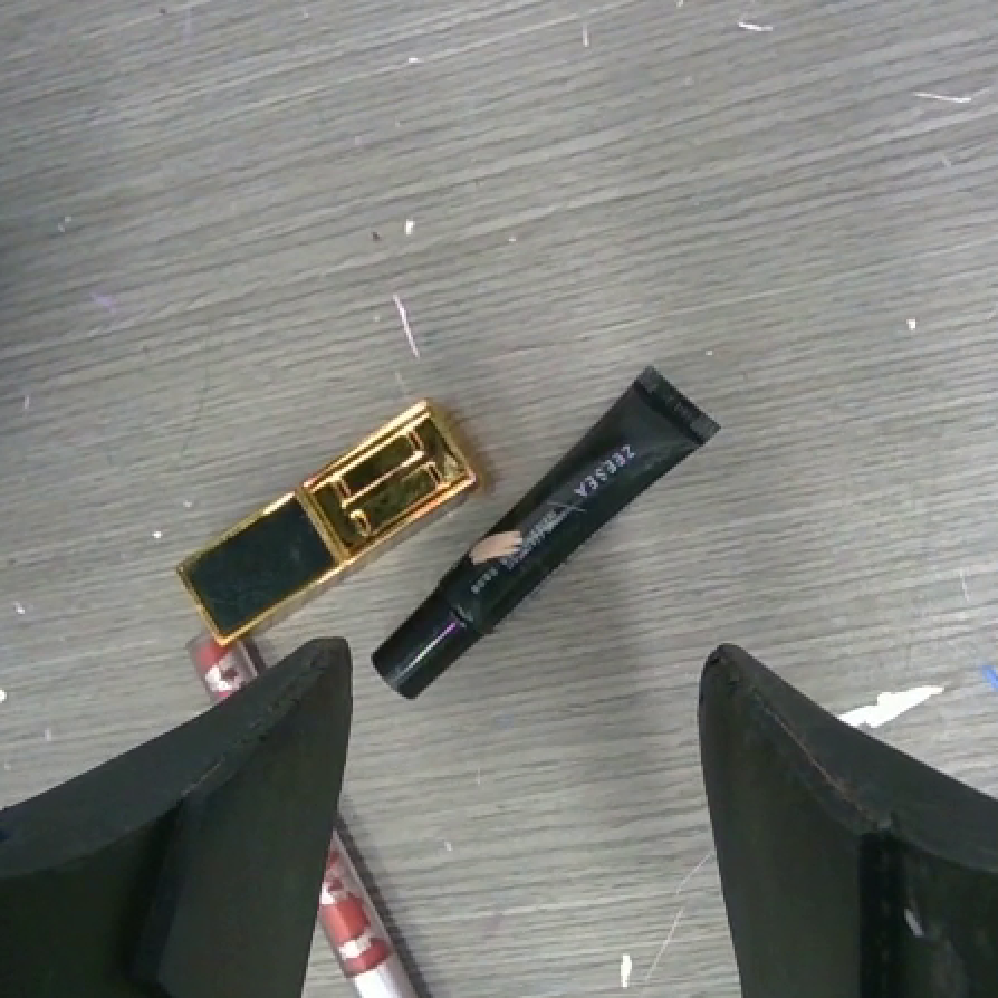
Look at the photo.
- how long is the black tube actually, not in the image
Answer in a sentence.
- The true length of the black tube, not its pixel size, is 9.7cm.
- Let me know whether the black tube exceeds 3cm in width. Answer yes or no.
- no
